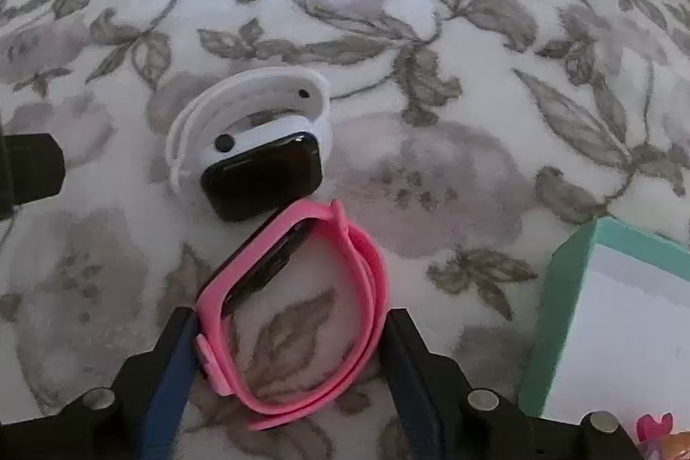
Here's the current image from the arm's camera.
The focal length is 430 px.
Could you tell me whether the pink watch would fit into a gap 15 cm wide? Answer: Yes.
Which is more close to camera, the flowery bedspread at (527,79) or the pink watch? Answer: The pink watch.
